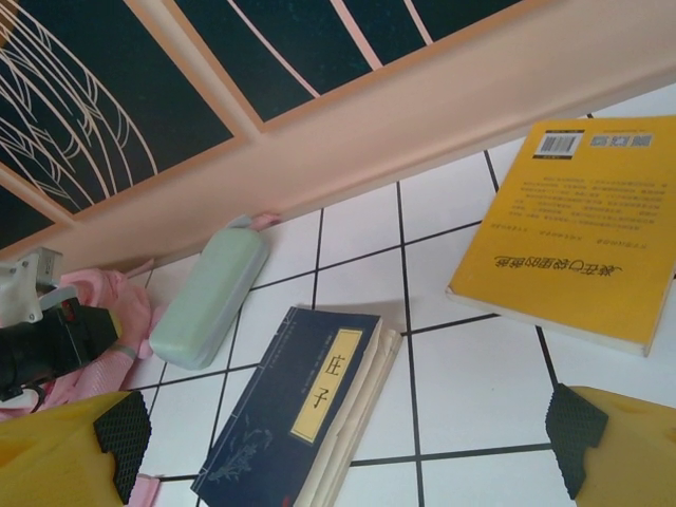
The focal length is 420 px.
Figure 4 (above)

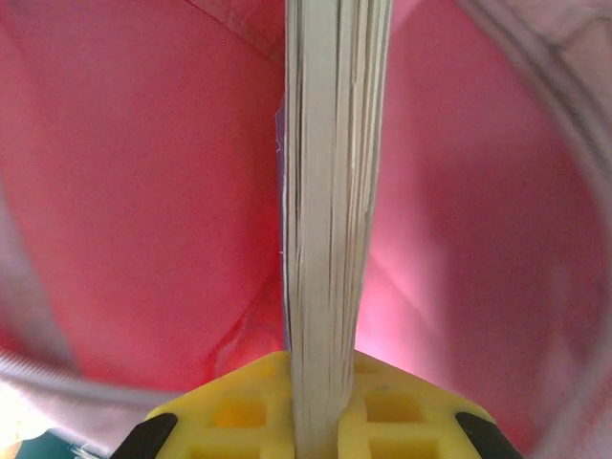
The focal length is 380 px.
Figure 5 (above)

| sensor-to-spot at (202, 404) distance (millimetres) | 66 |
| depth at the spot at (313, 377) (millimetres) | 62 |
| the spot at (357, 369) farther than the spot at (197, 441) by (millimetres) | 21 |
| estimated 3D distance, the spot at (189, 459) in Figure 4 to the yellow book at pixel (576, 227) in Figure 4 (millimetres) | 394 |
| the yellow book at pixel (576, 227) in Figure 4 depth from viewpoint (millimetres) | 325 |
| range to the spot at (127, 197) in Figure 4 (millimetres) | 585 |
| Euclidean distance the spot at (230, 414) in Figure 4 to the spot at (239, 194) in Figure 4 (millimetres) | 292 |
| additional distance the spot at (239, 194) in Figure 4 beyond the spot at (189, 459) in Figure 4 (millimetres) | 178 |
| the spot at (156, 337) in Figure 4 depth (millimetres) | 448 |
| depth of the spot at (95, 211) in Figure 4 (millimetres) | 611 |
